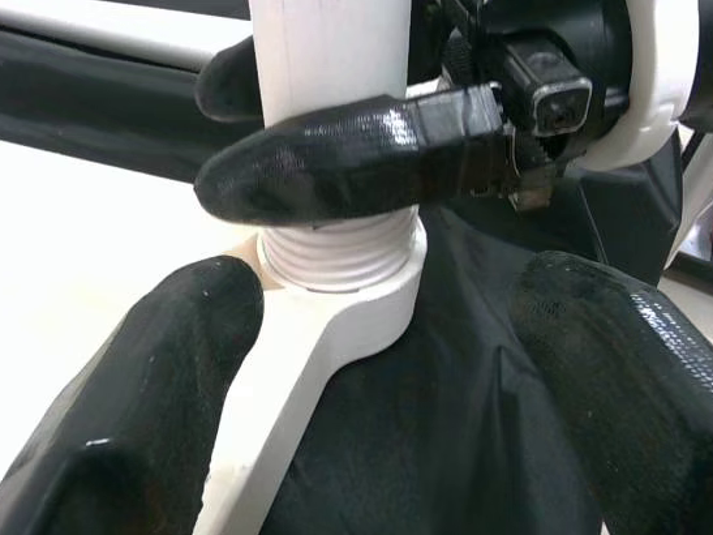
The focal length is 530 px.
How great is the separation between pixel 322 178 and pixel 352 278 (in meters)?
0.06

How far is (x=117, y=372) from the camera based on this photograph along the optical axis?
0.06 meters

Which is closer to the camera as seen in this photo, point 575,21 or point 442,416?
point 575,21

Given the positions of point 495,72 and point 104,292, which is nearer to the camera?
point 495,72

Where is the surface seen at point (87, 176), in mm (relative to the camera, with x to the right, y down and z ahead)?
(-124, -42, 241)

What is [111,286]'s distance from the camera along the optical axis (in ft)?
0.61

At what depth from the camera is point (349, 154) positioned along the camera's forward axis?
10.8cm

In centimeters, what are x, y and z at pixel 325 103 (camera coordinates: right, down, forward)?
(-0.7, -3.7, 12.0)

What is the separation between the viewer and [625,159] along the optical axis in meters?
0.12

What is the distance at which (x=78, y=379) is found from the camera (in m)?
0.06

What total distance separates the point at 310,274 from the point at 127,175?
129 mm

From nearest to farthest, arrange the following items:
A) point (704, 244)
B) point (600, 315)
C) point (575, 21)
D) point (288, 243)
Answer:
1. point (600, 315)
2. point (575, 21)
3. point (288, 243)
4. point (704, 244)

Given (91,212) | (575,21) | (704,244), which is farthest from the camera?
(704,244)

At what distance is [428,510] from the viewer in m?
0.16

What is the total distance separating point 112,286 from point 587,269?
0.526 ft

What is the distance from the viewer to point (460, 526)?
0.15 meters

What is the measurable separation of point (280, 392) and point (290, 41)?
0.292ft

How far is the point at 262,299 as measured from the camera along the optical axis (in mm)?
100

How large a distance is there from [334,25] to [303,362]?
0.09 metres

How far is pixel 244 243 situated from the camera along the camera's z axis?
0.20m

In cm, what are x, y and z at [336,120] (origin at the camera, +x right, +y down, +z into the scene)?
(-0.4, -3.1, 11.1)

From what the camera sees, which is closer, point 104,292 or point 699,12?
point 699,12
